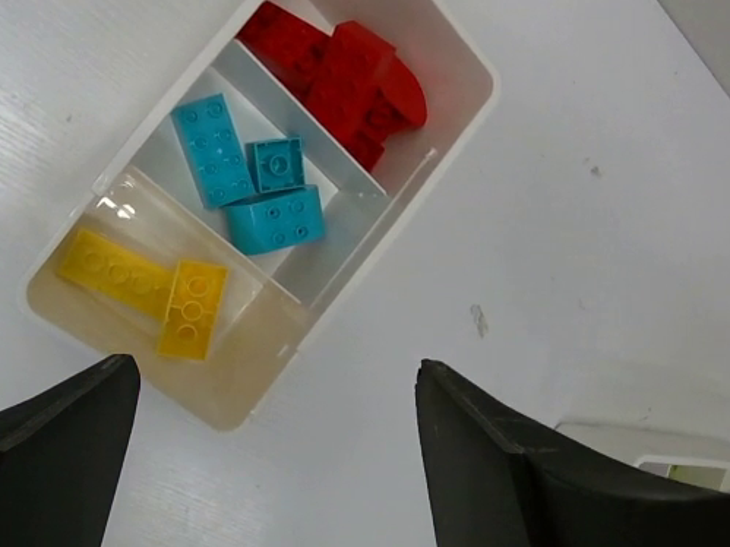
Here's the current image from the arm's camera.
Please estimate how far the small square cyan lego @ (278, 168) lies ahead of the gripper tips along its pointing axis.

Something like 21 cm.

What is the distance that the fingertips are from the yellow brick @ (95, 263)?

My estimate: 24 cm.

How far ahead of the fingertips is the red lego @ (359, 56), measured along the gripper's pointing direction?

22 cm.

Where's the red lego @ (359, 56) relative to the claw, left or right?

I'm going with right.

